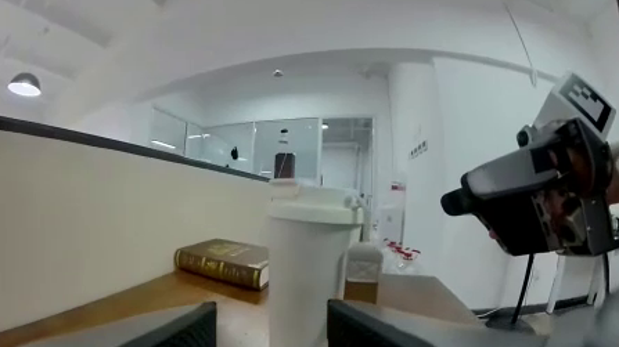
The longest measurement of the white lid at pixel (294, 202) is around 6.8 centimeters.
The estimated width of the white lid at pixel (294, 202) is 2.4 centimeters.
